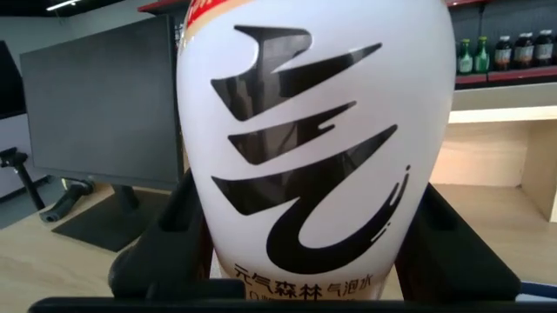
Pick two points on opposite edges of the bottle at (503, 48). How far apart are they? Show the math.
Real size ≈ 20.5 cm
Edge pixels: (501, 71), (505, 35)
Size in the image = √((505 − 501)² + (71 − 35)²) = 36 px
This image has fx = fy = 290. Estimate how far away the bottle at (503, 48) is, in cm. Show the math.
Depth = focal length × real size ÷ size in the image = 290 × 20.5 ÷ 36 = 165.1 cm
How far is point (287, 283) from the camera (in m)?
0.077
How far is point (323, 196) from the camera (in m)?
0.063
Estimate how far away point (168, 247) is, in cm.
7.3
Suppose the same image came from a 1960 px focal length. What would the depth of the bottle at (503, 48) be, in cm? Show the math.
Depth = focal length × real size ÷ size in the image = 1960 × 20.5 ÷ 36 = 1116.1 cm
